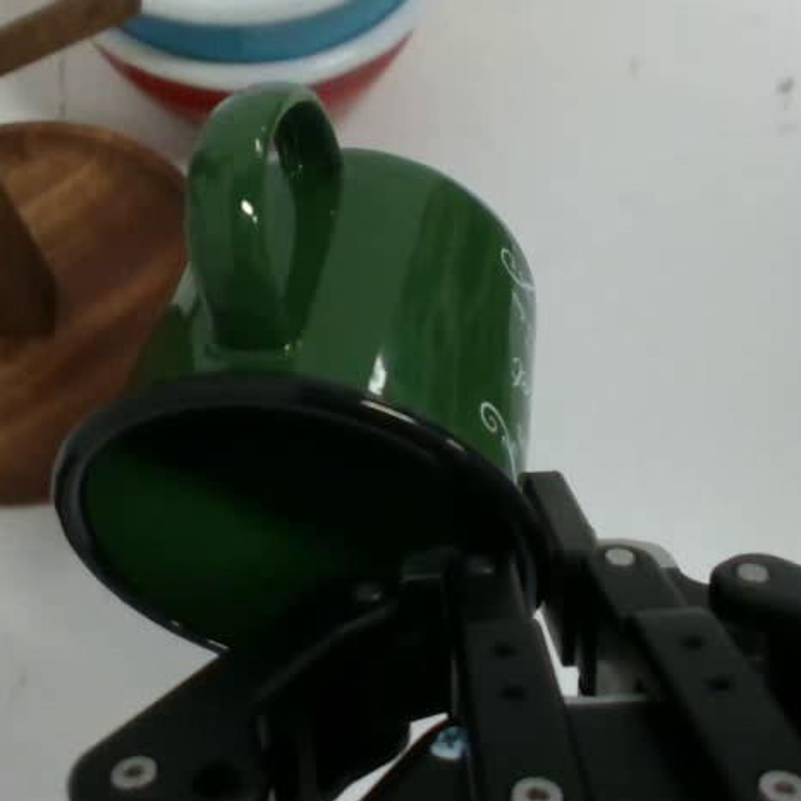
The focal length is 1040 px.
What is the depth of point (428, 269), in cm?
18.3
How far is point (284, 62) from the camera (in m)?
0.334
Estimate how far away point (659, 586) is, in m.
0.140
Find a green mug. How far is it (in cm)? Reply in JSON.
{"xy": [181, 502], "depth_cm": 21.1}
